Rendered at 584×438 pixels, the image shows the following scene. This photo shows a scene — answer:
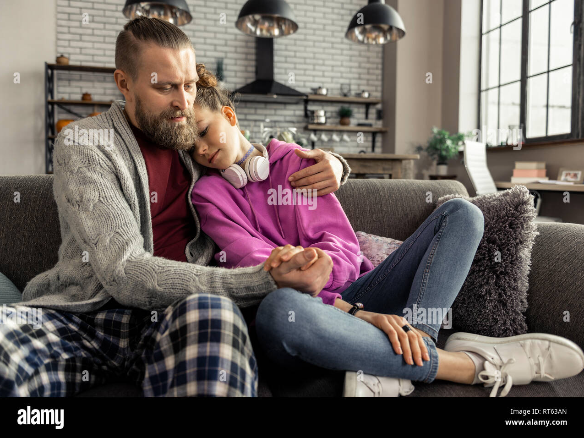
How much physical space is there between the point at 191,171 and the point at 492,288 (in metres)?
0.98

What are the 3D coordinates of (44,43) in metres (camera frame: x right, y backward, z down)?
(-2.88, -5.18, -2.04)

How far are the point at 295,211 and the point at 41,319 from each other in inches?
29.0

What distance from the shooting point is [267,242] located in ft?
4.43

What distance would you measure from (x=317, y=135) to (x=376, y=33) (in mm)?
2224

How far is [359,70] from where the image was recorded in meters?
5.97

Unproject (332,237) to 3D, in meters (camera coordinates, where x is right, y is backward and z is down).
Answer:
(0.12, -1.35, 0.06)

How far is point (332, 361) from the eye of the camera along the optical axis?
96 cm

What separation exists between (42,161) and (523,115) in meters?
5.41

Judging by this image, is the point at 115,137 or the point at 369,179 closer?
the point at 115,137

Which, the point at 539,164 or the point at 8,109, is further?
the point at 8,109

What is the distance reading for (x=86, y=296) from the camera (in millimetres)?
1095

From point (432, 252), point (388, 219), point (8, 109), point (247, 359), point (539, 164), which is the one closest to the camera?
point (247, 359)

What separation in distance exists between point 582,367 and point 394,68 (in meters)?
5.24

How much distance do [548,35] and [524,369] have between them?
4.39 metres

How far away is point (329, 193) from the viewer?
1420 millimetres

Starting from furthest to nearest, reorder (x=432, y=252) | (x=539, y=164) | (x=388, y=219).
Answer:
1. (x=539, y=164)
2. (x=388, y=219)
3. (x=432, y=252)

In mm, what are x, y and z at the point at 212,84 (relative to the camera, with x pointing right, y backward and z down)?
(-253, -1418, -429)

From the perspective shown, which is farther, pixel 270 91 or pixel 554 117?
pixel 270 91

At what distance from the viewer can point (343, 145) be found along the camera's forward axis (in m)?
6.00

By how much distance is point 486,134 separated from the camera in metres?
5.22

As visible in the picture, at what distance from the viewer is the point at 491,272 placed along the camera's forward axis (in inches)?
52.3

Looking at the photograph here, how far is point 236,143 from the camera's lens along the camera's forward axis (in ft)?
4.48
